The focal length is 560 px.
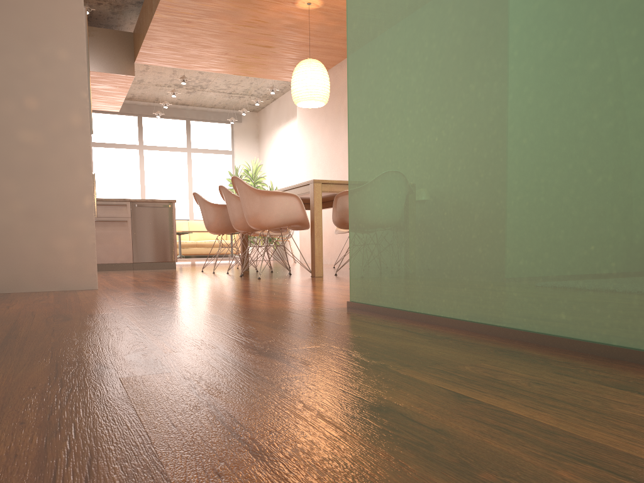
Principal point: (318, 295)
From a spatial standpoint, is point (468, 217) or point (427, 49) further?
point (427, 49)

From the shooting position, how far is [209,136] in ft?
40.8

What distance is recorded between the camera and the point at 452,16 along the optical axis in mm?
1610

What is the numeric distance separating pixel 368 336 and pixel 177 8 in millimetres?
5594

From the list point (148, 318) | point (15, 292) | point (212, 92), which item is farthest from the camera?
point (212, 92)

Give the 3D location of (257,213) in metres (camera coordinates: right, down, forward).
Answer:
(-0.50, -0.68, 4.61)

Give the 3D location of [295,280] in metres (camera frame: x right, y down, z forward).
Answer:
(-0.18, -0.12, 4.30)

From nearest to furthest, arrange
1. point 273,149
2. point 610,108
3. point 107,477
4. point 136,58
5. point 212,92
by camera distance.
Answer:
1. point 107,477
2. point 610,108
3. point 136,58
4. point 212,92
5. point 273,149

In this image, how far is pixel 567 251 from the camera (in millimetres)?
1289

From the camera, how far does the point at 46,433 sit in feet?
2.49

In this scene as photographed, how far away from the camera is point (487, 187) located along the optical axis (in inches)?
59.6

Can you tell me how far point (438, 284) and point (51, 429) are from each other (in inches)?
48.7

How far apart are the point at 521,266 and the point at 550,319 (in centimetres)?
16

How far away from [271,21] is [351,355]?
5.94m

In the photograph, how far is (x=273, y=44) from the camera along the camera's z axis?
694 centimetres

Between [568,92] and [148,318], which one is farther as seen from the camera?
[148,318]

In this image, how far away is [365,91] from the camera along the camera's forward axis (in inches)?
81.7

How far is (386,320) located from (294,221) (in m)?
2.97

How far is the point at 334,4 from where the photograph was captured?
230 inches

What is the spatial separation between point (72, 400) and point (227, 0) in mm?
5783

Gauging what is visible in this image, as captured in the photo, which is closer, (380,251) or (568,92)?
(568,92)

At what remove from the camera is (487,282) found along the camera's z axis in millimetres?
1536

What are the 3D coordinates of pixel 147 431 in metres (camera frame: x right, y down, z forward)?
(-0.23, 0.19, 0.76)
